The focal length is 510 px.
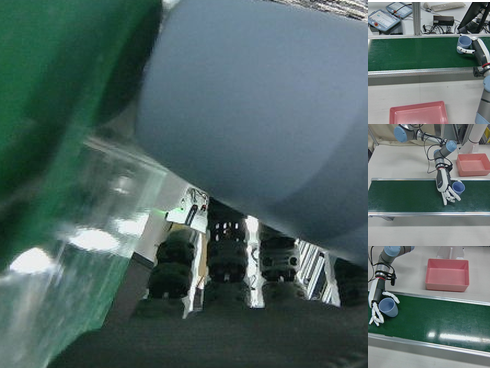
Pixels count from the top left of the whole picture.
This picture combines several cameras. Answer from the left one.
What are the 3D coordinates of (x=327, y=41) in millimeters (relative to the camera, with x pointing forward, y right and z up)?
(197, 57, 57)

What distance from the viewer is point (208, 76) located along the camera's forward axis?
205 millimetres

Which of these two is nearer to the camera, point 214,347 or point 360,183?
point 214,347

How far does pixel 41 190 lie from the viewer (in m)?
0.17

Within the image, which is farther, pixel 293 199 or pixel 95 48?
pixel 293 199

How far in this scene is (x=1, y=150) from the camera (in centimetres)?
13.3

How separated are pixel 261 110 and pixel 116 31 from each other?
0.06m

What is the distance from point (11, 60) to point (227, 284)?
0.14 m

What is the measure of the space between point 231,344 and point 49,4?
92 millimetres

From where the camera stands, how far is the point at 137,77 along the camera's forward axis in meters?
0.21

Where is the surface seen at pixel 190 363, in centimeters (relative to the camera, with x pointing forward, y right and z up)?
(11.4, 0.2, -4.0)

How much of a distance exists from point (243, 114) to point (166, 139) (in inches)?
1.52

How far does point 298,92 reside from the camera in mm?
192

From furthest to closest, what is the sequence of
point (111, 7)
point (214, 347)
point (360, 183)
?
1. point (360, 183)
2. point (111, 7)
3. point (214, 347)

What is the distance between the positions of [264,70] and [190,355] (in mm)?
118

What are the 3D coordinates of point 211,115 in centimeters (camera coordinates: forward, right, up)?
(20.6, 1.1, 2.8)

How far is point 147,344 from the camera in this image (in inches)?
5.00

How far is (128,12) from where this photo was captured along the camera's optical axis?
0.17 m

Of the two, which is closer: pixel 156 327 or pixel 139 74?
pixel 156 327

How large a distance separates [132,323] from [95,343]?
0.49 inches

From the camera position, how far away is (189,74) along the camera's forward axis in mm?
209

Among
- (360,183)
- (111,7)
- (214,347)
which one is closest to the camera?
(214,347)

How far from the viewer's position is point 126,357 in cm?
12.1
